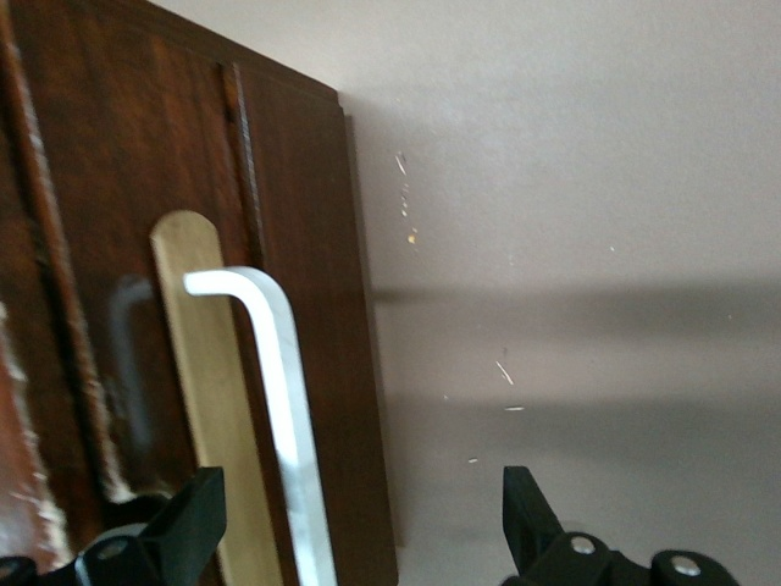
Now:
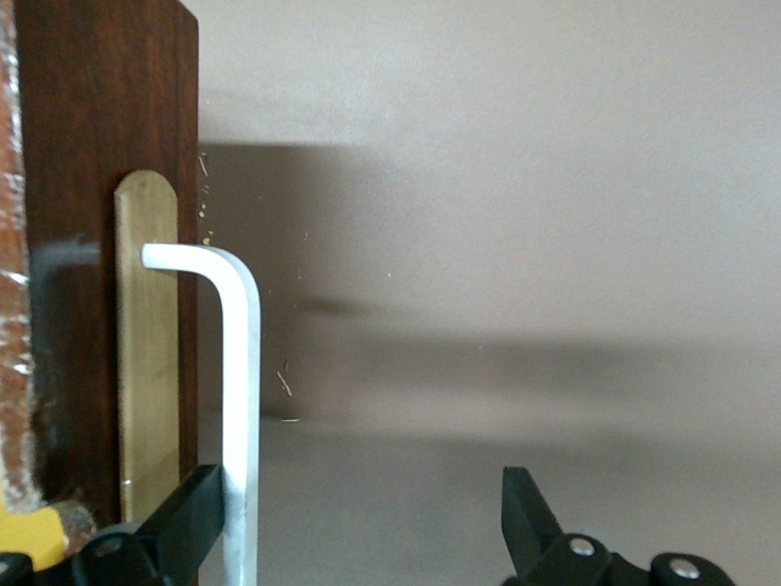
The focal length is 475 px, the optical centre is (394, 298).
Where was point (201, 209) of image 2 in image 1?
[402, 208]
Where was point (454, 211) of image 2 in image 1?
[687, 166]
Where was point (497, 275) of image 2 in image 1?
[748, 230]
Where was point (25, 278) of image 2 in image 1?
moved
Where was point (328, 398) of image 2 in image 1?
[553, 384]
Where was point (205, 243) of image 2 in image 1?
[410, 241]
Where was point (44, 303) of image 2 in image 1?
moved
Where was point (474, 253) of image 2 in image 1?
[715, 209]
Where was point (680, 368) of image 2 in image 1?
out of view
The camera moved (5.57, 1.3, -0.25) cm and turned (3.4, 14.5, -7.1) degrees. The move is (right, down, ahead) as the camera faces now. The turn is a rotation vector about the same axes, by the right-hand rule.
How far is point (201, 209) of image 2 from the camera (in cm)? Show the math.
Same point in image 1: (402, 208)
Lens distortion: small
With the camera's turn undone = (402, 208) rotated by (-3.4, -14.5, 7.1) degrees = (290, 229)
Parallax in x = 290 − 201 = 89 px
Pixels from centre = 290 − 394 = -104 px
Depth = (focal length × move right − pixels from centre × move ahead) / parallax = (475 × 5.57 − (-104) × (-0.25)) / 89 = (2645.75 − 26) / 89 = 2619.75 / 89 = 29.4 cm
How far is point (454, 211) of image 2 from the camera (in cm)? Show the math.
Same point in image 1: (687, 166)
Lens distortion: small
With the camera's turn undone = (687, 166) rotated by (-3.4, -14.5, 7.1) degrees = (549, 234)
Parallax in x = 549 − 454 = 95 px
Pixels from centre = 549 − 394 = 155 px
Depth = (focal length × move right − pixels from centre × move ahead) / parallax = (475 × 5.57 − 155 × (-0.25)) / 95 = (2645.75 − (-38.75)) / 95 = 2684.5 / 95 = 28.3 cm
